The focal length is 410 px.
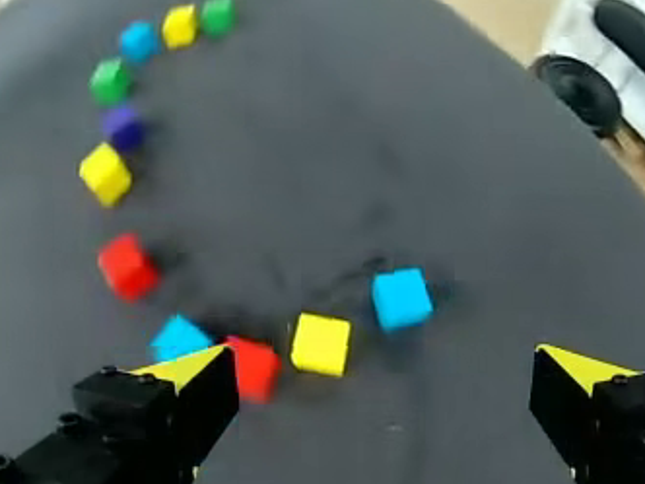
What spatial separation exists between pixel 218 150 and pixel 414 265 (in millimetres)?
192

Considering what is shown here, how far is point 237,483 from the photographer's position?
0.23 metres

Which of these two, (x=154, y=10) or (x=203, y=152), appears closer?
(x=203, y=152)

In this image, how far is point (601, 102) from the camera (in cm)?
91.8

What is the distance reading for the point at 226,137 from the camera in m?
0.35

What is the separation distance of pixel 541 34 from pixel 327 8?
5.526 feet

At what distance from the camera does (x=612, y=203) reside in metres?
0.31

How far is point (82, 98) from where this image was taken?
0.39 m

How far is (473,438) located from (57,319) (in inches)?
12.62

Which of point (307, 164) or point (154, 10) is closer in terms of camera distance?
point (307, 164)

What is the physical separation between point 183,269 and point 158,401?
0.23 m

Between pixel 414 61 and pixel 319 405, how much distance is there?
342 millimetres

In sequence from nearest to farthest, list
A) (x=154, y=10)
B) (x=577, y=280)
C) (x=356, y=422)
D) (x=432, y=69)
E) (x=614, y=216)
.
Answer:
(x=356, y=422), (x=577, y=280), (x=614, y=216), (x=432, y=69), (x=154, y=10)

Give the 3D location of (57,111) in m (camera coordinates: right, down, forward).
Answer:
(-0.308, -0.135, 0.378)

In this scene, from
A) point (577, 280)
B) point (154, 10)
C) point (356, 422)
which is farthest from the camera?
point (154, 10)

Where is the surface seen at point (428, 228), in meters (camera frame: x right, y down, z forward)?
(0.081, -0.010, 0.307)

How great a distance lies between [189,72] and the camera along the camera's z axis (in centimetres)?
39.3

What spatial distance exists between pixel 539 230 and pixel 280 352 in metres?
0.22

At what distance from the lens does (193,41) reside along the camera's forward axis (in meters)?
0.42

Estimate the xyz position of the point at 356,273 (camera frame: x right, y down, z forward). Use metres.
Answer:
(0.024, 0.022, 0.293)

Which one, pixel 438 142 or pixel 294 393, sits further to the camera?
pixel 438 142

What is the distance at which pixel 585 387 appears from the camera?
71 millimetres

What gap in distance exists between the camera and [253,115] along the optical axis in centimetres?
36.2
